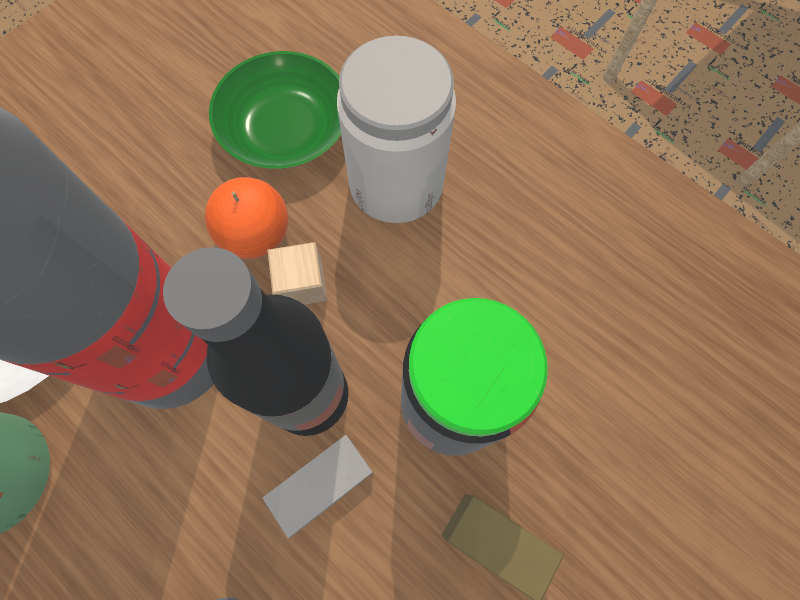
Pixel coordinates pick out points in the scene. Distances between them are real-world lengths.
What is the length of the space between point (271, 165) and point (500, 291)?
0.681 feet

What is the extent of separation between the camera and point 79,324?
0.244 metres

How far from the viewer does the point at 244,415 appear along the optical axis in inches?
15.92

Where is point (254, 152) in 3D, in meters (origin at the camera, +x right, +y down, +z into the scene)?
(-0.123, -0.124, 0.467)

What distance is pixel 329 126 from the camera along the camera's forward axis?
1.556ft

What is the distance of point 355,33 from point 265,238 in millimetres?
239

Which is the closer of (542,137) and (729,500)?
(729,500)

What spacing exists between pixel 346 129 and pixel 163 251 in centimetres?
19.1

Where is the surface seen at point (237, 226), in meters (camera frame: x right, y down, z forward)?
(-0.116, -0.052, 0.396)

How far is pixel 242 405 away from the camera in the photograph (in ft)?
0.879

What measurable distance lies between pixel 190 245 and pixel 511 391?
11.69 inches

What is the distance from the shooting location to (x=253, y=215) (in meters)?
0.397

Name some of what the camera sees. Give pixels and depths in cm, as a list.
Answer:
- jar (396,126): 33.6 cm
- cube (297,273): 40.2 cm

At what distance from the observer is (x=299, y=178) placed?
46.8 centimetres

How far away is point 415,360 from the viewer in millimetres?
278

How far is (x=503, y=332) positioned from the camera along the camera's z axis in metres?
0.283

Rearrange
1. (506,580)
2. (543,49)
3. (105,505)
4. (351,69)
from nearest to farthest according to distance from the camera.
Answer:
(506,580)
(351,69)
(105,505)
(543,49)
